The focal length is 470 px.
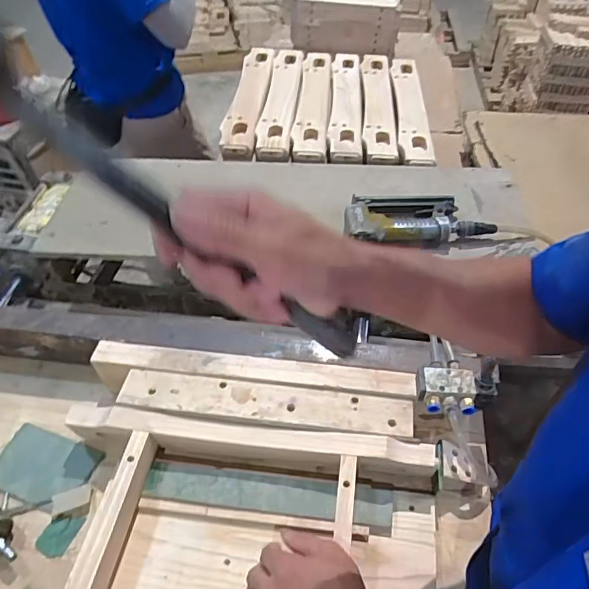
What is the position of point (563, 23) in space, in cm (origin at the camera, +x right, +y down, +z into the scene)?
(116.0, -116.2, 204.7)

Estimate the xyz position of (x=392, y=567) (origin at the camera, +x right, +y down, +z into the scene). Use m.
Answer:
(0.119, 0.330, 0.533)

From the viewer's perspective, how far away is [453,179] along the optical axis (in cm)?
88.1

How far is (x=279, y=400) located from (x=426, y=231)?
1.189 feet

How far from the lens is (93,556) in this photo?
518 millimetres

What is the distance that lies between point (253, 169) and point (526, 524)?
792 millimetres

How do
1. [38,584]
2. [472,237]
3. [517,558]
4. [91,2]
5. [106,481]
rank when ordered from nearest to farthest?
[517,558], [38,584], [106,481], [472,237], [91,2]

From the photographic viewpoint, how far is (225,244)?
0.301 meters

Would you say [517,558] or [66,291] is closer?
[517,558]

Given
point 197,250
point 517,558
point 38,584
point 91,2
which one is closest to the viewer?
point 197,250

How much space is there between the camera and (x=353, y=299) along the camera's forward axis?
36.0cm

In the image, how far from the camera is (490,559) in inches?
15.90

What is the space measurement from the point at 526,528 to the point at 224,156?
864 millimetres

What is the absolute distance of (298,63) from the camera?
1295 mm

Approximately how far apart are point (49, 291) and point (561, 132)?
4.218 feet

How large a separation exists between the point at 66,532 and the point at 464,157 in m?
1.317

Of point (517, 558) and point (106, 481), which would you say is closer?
point (517, 558)

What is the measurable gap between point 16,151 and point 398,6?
152.8cm

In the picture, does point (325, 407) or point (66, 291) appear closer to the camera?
point (325, 407)

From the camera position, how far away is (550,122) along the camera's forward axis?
50.72 inches

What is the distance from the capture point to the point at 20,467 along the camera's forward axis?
65.2 cm

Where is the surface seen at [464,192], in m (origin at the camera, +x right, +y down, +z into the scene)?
(0.314, -0.186, 0.861)

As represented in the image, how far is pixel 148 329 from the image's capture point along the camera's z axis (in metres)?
0.727
